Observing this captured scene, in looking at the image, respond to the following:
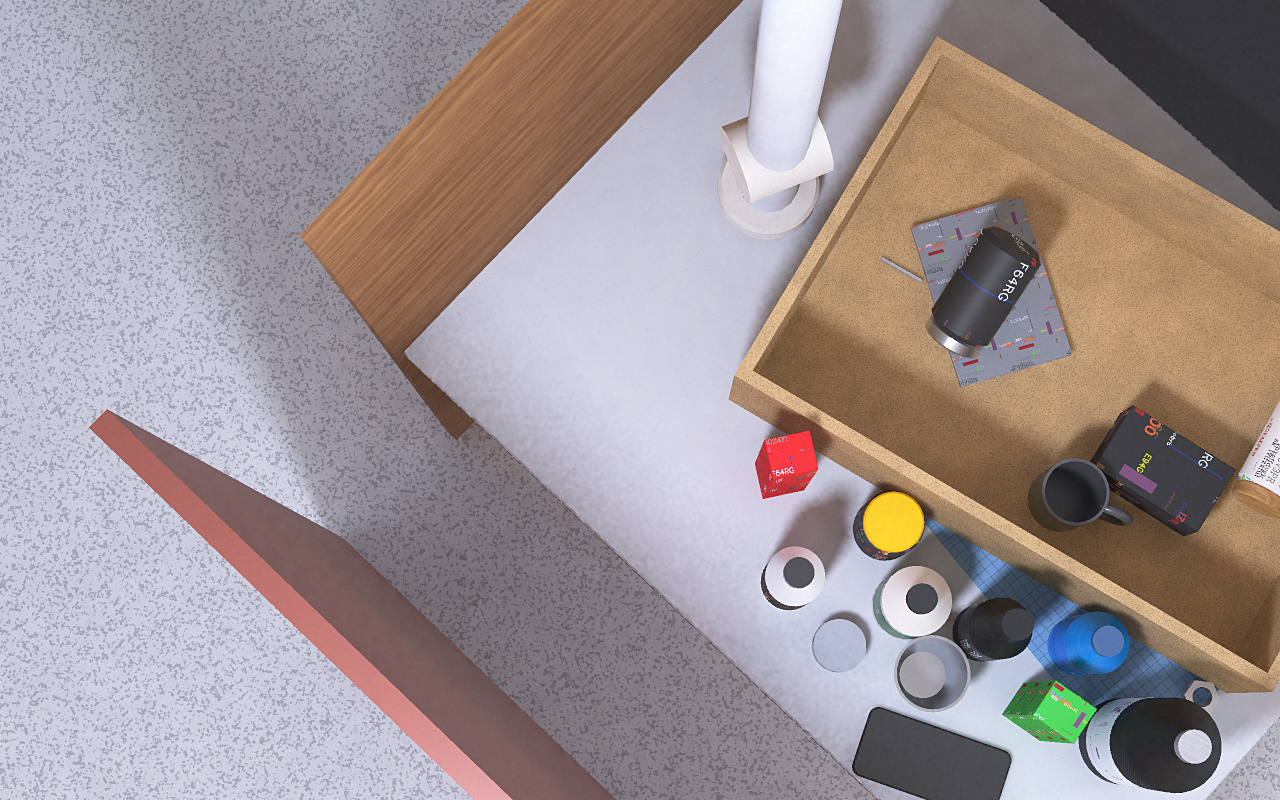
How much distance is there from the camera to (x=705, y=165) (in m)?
2.339

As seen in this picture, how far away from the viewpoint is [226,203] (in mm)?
3061

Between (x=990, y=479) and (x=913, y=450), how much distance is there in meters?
0.086

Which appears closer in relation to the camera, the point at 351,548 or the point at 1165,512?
the point at 1165,512

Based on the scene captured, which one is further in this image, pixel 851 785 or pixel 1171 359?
pixel 851 785

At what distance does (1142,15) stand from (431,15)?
3.734ft

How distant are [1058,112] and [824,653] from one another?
0.597 metres

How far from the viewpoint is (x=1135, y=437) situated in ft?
7.307

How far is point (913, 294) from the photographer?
2.315 m

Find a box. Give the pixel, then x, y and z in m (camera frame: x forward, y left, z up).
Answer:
(1049, 711), at (2.070, -0.389, -0.296)

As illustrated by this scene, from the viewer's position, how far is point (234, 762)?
2.952 m

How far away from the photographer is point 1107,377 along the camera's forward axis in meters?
2.301

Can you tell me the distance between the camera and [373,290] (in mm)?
2011

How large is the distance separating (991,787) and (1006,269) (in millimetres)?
531

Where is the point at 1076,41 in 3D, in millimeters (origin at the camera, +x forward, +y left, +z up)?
(2356, -472, 388)

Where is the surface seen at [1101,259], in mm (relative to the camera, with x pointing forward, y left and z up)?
(2319, -491, 150)

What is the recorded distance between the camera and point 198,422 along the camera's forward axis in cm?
301.8

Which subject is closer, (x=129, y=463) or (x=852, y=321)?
(x=129, y=463)
